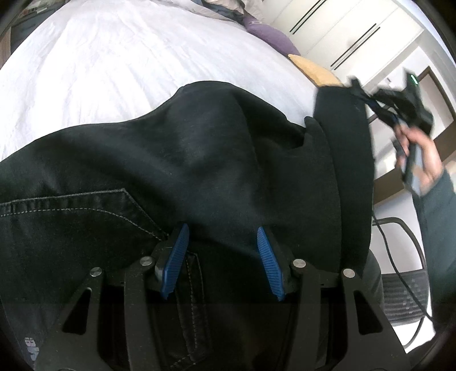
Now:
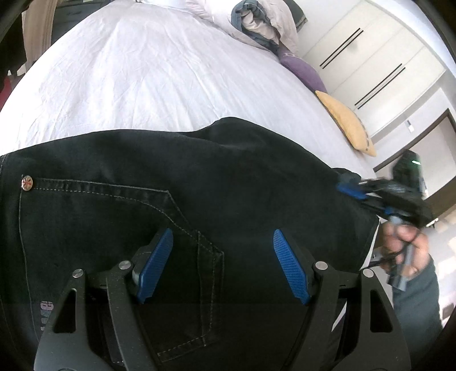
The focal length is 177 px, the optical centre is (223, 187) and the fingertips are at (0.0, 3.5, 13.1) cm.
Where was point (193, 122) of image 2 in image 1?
[149, 99]
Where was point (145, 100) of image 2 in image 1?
[94, 87]
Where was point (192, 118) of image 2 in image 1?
[149, 94]
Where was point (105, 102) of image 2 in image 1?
[52, 102]
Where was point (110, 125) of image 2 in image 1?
[58, 124]
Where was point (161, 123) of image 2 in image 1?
[112, 108]
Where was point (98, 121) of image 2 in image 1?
[45, 123]
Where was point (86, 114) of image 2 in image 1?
[32, 120]
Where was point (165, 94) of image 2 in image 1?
[117, 76]
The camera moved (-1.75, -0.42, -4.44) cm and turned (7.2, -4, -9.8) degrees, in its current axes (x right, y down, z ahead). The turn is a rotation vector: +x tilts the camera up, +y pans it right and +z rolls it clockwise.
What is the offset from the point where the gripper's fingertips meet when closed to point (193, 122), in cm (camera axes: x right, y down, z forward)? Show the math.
Match in image 1: (149, 99)
Lens distortion: too large to triangulate
Depth by eye ≈ 27.3 cm
Right of the camera ≈ -5.0 cm
Down from the camera ≈ -10.5 cm
From the fingertips = (right, down, depth) - fingertips = (-5.0, -10.5, 27.3) - (0.0, 3.5, 13.1) = (-5.0, -14.0, 14.2) cm
Between the fingers? no
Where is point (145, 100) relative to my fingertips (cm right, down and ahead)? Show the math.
Match in image 1: (94, 87)
Lens distortion: too large to triangulate
Depth by eye ≈ 24.3 cm
Right of the camera ≈ -12.9 cm
Down from the camera ≈ -14.2 cm
From the fingertips = (right, down, depth) - fingertips = (-12.9, -14.2, 24.3) - (0.0, 3.5, 13.1) = (-12.9, -17.7, 11.2) cm
Between the fingers? no
